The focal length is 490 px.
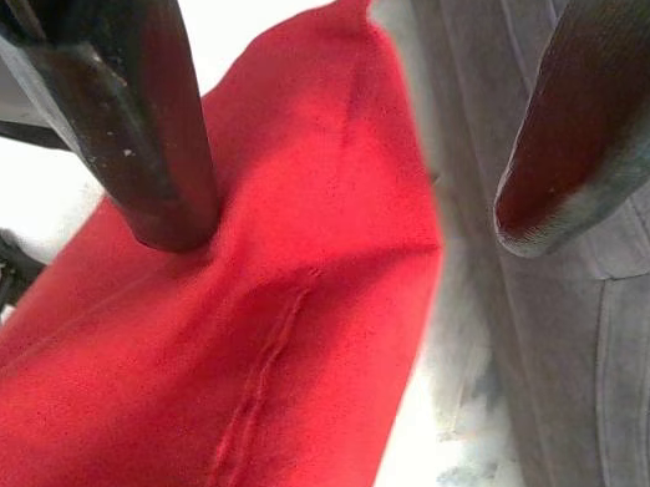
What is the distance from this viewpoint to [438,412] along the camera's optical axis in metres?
0.783

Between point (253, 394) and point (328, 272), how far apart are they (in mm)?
28

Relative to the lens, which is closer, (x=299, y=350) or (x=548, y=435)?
(x=299, y=350)

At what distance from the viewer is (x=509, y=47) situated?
38.7 cm

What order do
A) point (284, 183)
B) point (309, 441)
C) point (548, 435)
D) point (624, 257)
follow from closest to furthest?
1. point (309, 441)
2. point (284, 183)
3. point (624, 257)
4. point (548, 435)

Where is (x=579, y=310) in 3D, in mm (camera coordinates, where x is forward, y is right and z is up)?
(412, 215, -57)

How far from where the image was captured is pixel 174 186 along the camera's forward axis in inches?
2.82

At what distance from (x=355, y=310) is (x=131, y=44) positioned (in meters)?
0.058

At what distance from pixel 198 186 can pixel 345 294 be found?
0.112ft

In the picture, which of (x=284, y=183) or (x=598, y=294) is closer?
(x=284, y=183)

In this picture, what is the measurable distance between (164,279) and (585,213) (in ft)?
0.238

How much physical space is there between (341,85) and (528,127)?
3.9 cm

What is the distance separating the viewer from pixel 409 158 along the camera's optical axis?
106mm

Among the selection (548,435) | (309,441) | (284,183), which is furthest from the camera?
(548,435)

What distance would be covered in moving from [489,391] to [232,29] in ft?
2.203

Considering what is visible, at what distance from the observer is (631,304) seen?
0.380 metres

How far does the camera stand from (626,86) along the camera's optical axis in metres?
0.061

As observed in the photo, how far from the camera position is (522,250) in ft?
0.325

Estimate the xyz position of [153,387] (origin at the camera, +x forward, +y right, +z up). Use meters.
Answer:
(0.080, -0.028, -0.024)

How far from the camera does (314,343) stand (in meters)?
0.086

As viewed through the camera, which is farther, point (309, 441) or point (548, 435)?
point (548, 435)

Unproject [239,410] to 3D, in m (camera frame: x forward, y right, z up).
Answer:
(0.077, -0.013, -0.026)

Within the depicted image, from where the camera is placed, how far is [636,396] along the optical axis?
39.5 cm
